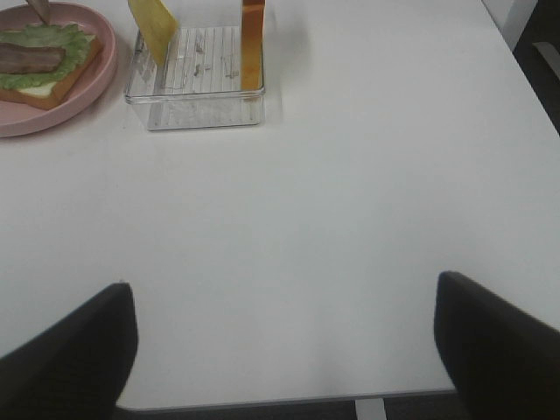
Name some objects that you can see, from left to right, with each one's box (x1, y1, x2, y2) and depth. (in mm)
pink plate: [0, 3, 117, 136], 451 mm
sandwich: [0, 24, 102, 109], 459 mm
clear plastic basket: [124, 0, 264, 130], 482 mm

